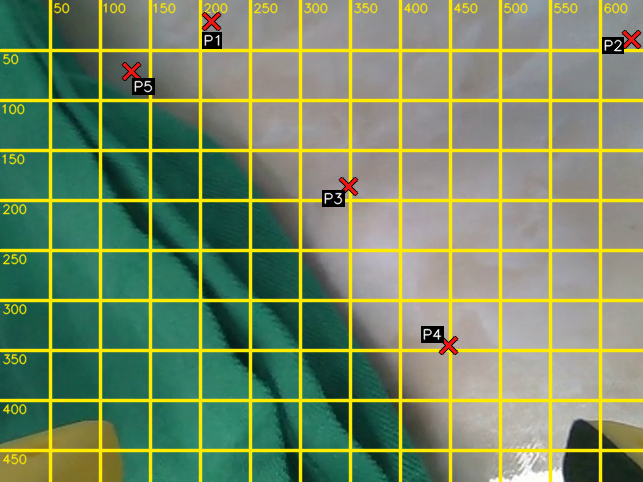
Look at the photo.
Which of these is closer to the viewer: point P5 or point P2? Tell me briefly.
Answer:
That's point P2.
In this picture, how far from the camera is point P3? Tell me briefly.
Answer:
About 175 millimeters.
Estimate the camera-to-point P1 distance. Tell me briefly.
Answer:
Point P1 sits about 192 millimeters away.
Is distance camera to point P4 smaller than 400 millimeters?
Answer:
yes
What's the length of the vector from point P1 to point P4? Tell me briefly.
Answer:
roughly 135 millimeters
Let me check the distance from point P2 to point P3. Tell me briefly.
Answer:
About 88 millimeters apart.
